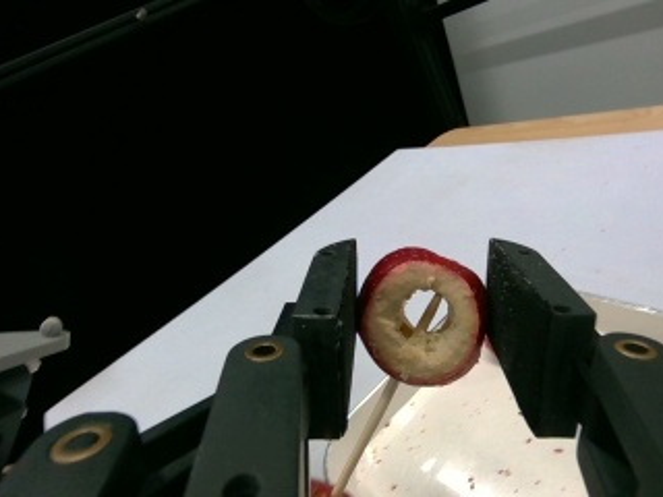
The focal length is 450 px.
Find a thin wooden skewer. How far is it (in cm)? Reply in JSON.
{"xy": [357, 450], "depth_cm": 22.7}
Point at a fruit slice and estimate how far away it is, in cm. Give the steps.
Location: (425, 357)
Endpoints: (361, 315), (483, 315)
Span in the image = 483 - 361 = 122 px
Actual span ≈ 2.3 cm
Depth = focal length * actual span / span in the image = 450 * 2.3 / 122 = 8.5 cm
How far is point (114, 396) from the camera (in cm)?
40.0
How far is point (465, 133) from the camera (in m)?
0.60
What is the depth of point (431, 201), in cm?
44.8
